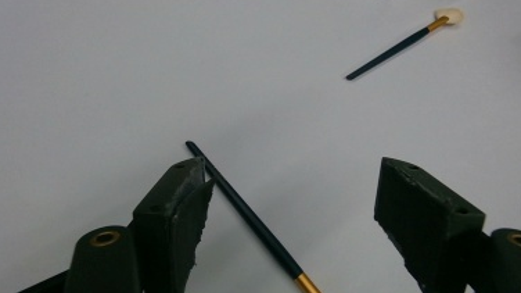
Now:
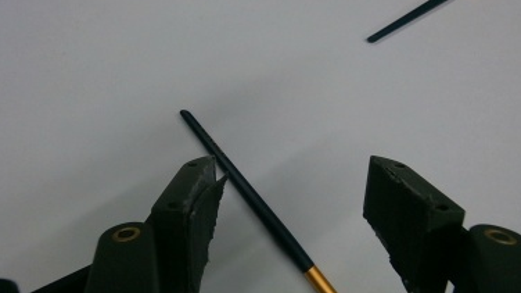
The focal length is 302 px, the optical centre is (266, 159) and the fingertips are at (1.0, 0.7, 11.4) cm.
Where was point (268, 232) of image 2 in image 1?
[261, 243]
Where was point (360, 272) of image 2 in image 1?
[347, 278]
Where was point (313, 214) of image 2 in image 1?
[303, 226]
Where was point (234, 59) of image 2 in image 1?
[232, 96]
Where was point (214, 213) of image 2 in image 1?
[202, 215]
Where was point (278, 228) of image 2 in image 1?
[269, 238]
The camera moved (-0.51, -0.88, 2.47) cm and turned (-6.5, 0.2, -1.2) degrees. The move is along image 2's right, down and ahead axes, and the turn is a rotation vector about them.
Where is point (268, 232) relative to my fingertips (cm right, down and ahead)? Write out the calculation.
Same point in image 1: (261, 243)
Lens distortion: small
With the camera's turn undone = (261, 243) rotated by (6.5, -0.2, 1.2) degrees = (259, 207)
Parallax in y = 207 - 232 = -25 px
Pixels from centre = 207 - 159 = 48 px
Depth = (focal length · move down - pixels from centre · move ahead) / parallax = (302 · (-0.88) - 48 · 2.47) / (-25) = (-265.76 - 118.56) / (-25) = -384.32 / (-25) = 15.4 cm
Right of the camera = (x - centre x) · depth / focal length = (268 - 266) · 15.4 / 302 = 0.1 cm
Down from the camera = (y - centre y) · depth / focal length = (232 - 159) · 15.4 / 302 = 3.7 cm
Offset = (right, down, depth) - fingertips = (0.1, 3.7, 15.4) - (1.0, 0.7, 11.4) = (-0.9, 3.0, 4.0) cm
Between the fingers? no
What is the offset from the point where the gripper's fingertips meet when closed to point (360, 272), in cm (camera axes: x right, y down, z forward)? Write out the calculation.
Same point in image 1: (347, 278)
Lens distortion: small
With the camera's turn undone = (347, 278) rotated by (6.5, -0.2, 1.2) degrees = (341, 241)
Parallax in y = 241 - 272 = -31 px
Pixels from centre = 241 - 159 = 82 px
Depth = (focal length · move down - pixels from centre · move ahead) / parallax = (302 · (-0.88) - 82 · 2.47) / (-31) = (-265.76 - 202.54) / (-31) = -468.3 / (-31) = 15.1 cm
Right of the camera = (x - centre x) · depth / focal length = (360 - 266) · 15.1 / 302 = 4.7 cm
Down from the camera = (y - centre y) · depth / focal length = (272 - 159) · 15.1 / 302 = 5.6 cm
Offset = (right, down, depth) - fingertips = (4.7, 5.6, 15.1) - (1.0, 0.7, 11.4) = (3.7, 4.9, 3.7) cm
Between the fingers? no
